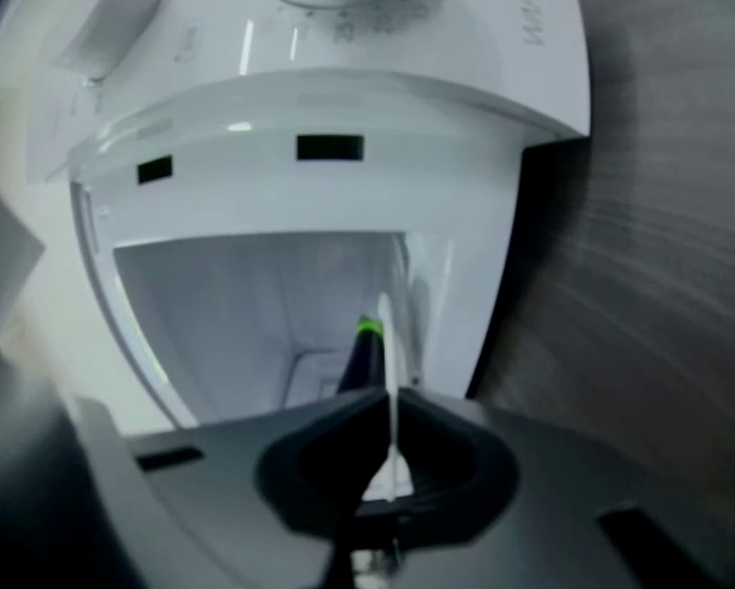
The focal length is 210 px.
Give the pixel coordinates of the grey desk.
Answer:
(671, 210)

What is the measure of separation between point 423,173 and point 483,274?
2.15 inches

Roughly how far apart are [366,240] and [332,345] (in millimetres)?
228

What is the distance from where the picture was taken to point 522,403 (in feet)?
0.310

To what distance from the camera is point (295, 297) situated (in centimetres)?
37.9

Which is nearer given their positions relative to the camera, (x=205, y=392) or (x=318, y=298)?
(x=205, y=392)

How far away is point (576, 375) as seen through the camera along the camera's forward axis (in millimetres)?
63

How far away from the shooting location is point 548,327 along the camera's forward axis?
8.0 cm

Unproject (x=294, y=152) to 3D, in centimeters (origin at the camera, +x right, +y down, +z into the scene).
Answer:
(-2.7, -5.0, 6.7)

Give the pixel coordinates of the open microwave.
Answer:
(403, 85)

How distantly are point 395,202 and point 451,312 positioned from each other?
61 millimetres

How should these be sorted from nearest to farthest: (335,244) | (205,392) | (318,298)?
(205,392) → (335,244) → (318,298)

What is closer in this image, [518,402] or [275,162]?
[275,162]

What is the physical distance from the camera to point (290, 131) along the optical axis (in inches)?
2.49

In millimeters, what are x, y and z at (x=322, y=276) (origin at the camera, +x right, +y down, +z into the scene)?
(-77, -31, 364)

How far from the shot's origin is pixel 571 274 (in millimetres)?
66

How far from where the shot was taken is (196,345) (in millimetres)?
154

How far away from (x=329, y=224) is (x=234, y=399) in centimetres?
22.6

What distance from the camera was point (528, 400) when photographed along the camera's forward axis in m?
0.090

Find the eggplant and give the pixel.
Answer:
(359, 356)
